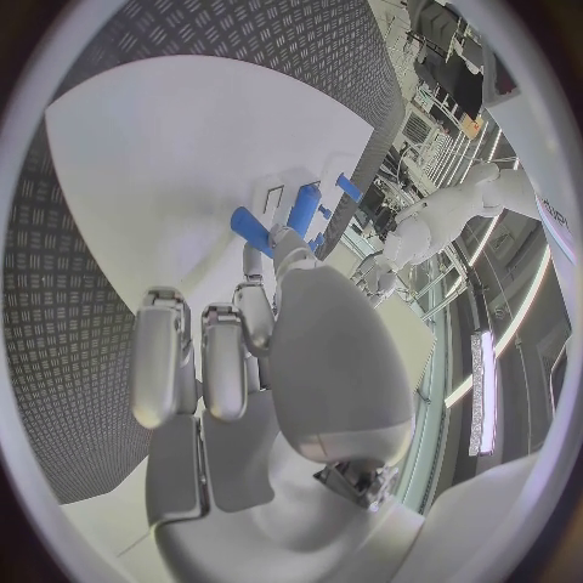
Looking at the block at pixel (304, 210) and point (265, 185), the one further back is the block at pixel (304, 210).
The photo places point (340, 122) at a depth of 14.2cm.
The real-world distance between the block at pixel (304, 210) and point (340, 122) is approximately 10.5cm.
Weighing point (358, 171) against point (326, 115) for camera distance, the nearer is point (326, 115).
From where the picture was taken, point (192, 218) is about 8.7cm away.
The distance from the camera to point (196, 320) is 15.6cm.
